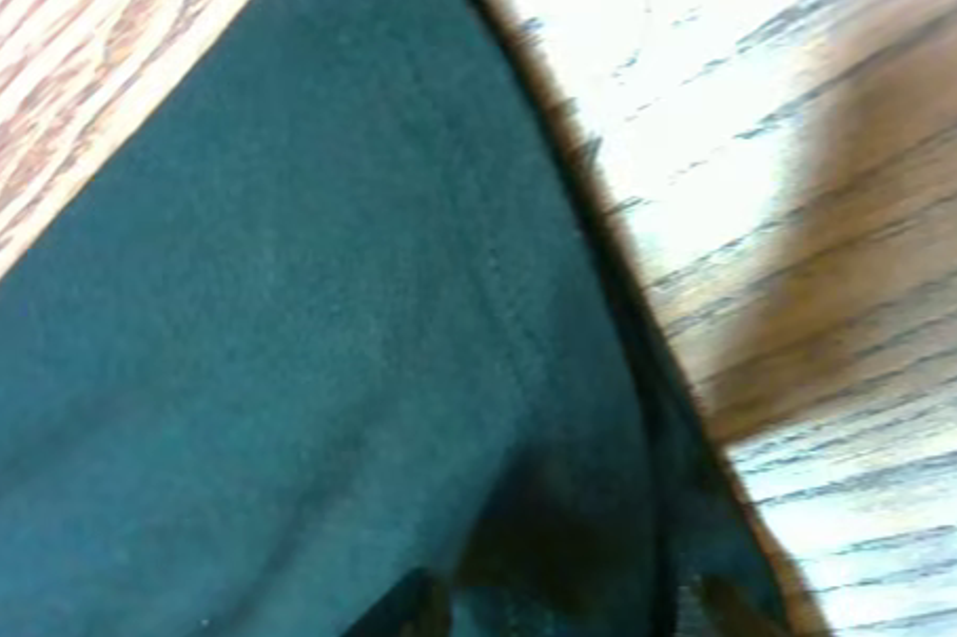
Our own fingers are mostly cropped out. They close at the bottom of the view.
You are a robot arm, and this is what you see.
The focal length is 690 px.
Aiming the tool tip at the garment seen at x=306, y=382 without moving forward requires five centimetres to the left and one centimetre up.
Projected onto the approach axis, the distance from the fingertips to the garment seen at x=306, y=382 comes to four centimetres.
